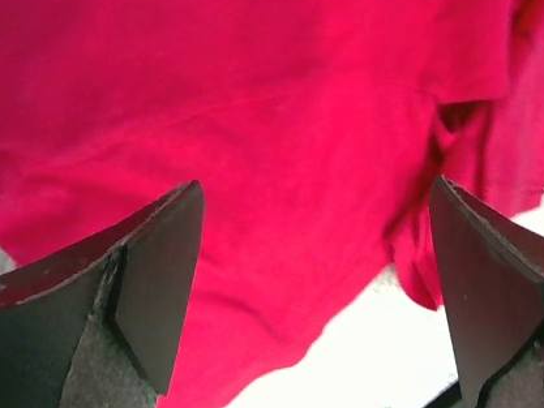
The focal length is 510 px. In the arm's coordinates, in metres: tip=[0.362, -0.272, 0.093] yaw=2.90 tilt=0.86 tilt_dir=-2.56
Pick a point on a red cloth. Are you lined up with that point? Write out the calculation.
Red cloth: pixel (307, 52)
Going straight down, the gripper lands at: (203, 136)
Error right in the image ≈ 0.051 m
Error up in the image ≈ 0.028 m
Image right, in the arm's axes = (cos(yaw), sin(yaw)) = (cos(2.90), sin(2.90)) = (-0.971, 0.239)
Image up, in the arm's axes = (-sin(yaw), cos(yaw)) = (-0.239, -0.971)
Move = error right × image right + error up × image up = 0.051 × (-0.971, 0.239) + 0.028 × (-0.239, -0.971) = (-0.056, -0.015) m
New position = tip + move = (0.362, -0.272) + (-0.056, -0.015) = (0.306, -0.287) m
Length of the move = √((-0.056)² + (-0.015)²) = 0.058 m
Lined up (within 0.02 m)? 0.058 ≥ 0.02, so no
